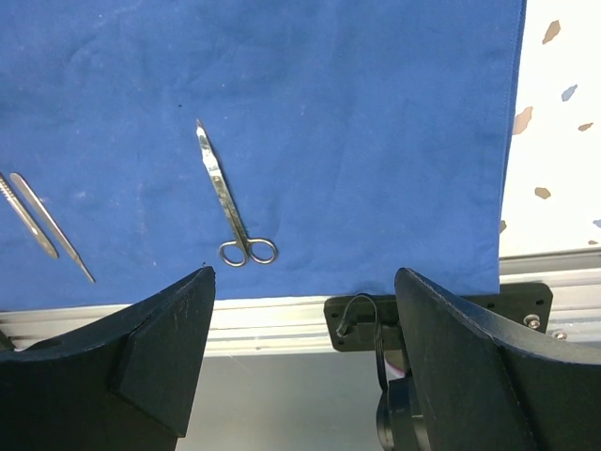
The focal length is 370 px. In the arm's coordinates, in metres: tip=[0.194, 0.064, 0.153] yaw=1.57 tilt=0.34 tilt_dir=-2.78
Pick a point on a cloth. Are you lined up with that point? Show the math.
Cloth: pixel (358, 117)
Where the gripper would land: (330, 153)
Error right in the picture ≈ 0.018 m
Error up in the picture ≈ 0.027 m
Picture right, in the arm's axes = (cos(yaw), sin(yaw)) = (cos(1.57), sin(1.57)) = (0.001, 1.000)
Picture up, in the arm's axes = (-sin(yaw), cos(yaw)) = (-1.000, 0.001)
Move = error right × picture right + error up × picture up = 0.018 × (0.001, 1.000) + 0.027 × (-1.000, 0.001) = (-0.027, 0.018) m
Goal = tip + move = (0.194, 0.064) + (-0.027, 0.018) = (0.167, 0.082) m
Length of the move = √((-0.027)² + 0.018²) = 0.032 m
Lined up (within 0.02 m)? 0.032 ≥ 0.02, so no
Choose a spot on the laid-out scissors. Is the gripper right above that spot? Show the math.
Laid-out scissors: pixel (245, 243)
Where the gripper would land: (330, 153)
Error right in the picture ≈ -0.072 m
Error up in the picture ≈ -0.087 m
Picture right, in the arm's axes = (cos(yaw), sin(yaw)) = (cos(1.57), sin(1.57)) = (0.001, 1.000)
Picture up, in the arm's axes = (-sin(yaw), cos(yaw)) = (-1.000, 0.001)
Move = error right × picture right + error up × picture up = -0.072 × (0.001, 1.000) + (-0.087) × (-1.000, 0.001) = (0.087, -0.072) m
Goal = tip + move = (0.194, 0.064) + (0.087, -0.072) = (0.281, -0.008) m
Length of the move = √(0.087² + (-0.072)²) = 0.113 m
Lined up (within 0.02 m)? 0.113 ≥ 0.02, so no
